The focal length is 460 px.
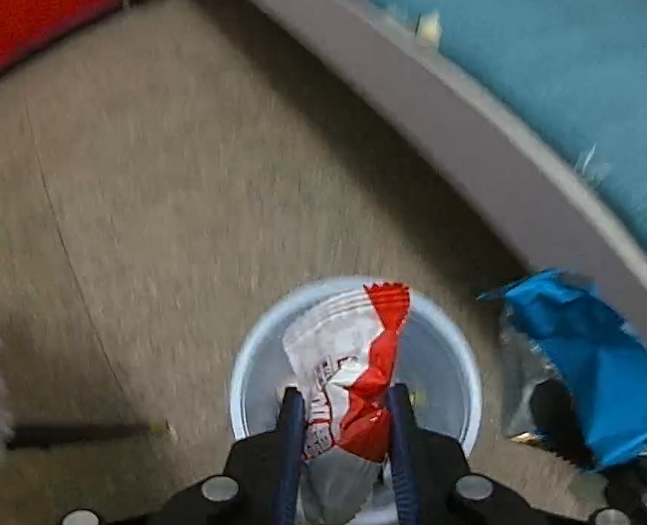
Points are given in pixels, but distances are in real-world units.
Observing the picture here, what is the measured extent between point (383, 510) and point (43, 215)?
2.849ft

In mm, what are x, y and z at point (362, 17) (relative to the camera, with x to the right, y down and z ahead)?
(45, -304, 508)

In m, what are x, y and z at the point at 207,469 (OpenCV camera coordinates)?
(-0.180, 0.314, 0.636)

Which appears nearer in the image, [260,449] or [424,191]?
[260,449]

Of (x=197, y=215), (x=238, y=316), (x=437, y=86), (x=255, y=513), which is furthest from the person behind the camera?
(x=197, y=215)

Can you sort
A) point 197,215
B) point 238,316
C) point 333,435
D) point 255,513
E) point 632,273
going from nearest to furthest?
point 255,513 < point 333,435 < point 632,273 < point 238,316 < point 197,215

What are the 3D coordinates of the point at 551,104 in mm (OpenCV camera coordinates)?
(217, -155, 384)

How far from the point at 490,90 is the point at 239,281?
1.705 ft

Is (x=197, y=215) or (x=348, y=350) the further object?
(x=197, y=215)

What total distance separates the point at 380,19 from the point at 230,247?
47.4 centimetres

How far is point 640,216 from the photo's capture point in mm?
332

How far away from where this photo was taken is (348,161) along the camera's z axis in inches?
35.08

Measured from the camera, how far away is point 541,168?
392 mm

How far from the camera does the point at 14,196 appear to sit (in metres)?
0.870

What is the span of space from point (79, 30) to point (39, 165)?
0.568 m

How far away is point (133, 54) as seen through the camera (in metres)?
1.076

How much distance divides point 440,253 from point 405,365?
0.281 metres

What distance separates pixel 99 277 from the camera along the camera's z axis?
0.780 meters

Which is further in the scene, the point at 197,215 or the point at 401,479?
the point at 197,215

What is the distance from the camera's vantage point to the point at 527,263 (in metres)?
0.482

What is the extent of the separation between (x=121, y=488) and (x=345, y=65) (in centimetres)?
72.6

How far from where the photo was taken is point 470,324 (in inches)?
29.09

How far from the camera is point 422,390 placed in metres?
0.568
